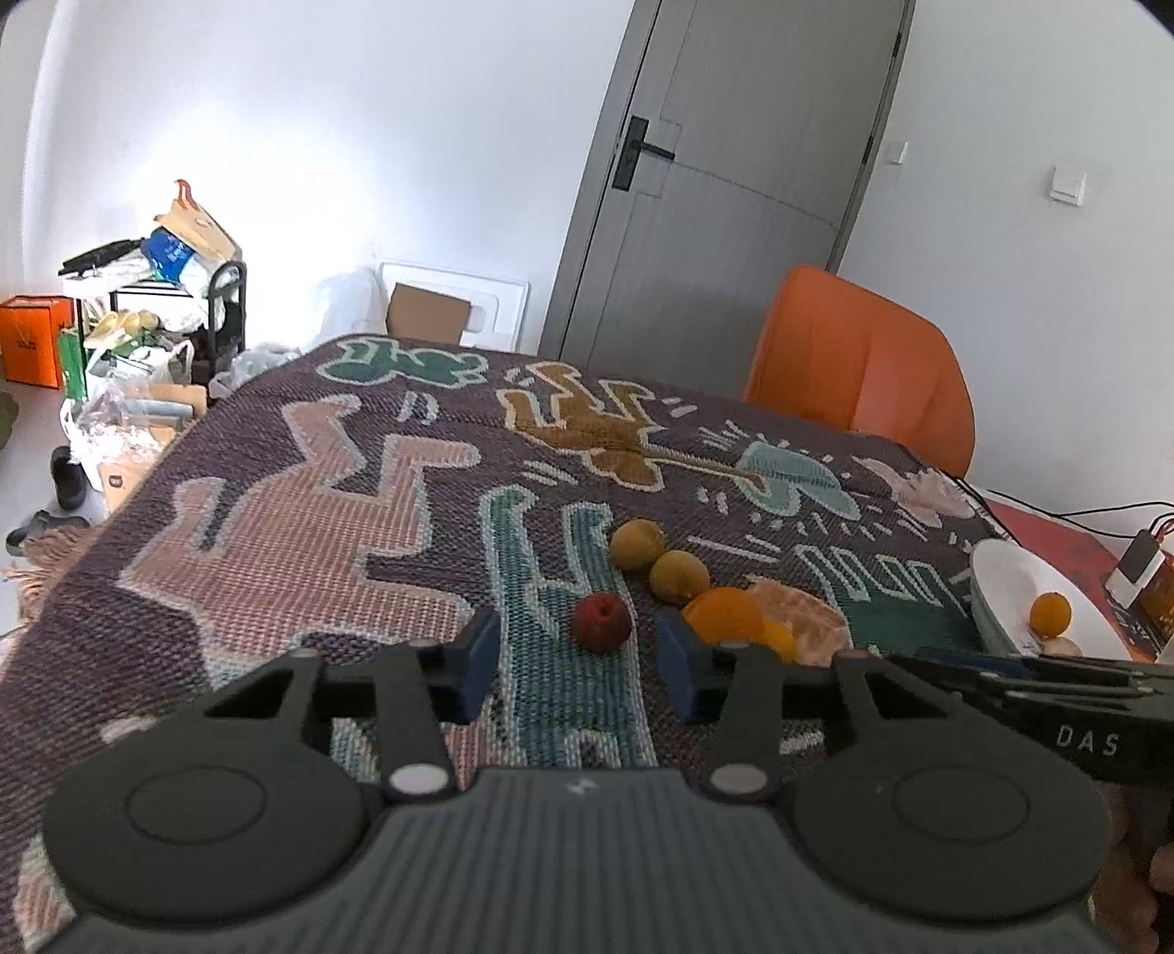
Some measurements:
(1) What's the actual width across the small dark red apple near (601, 624)? Tell me briefly.
Solution: Best guess: 25 mm.
(2) Estimate the camera's range to the small dark red apple near (601, 624). Tell me briefly.
Solution: The camera is 214 mm from the small dark red apple near (601, 624).
(3) camera to the white plate near (1009, 574) distance pls
Tell me briefly.
Solution: Somewhere near 333 mm.
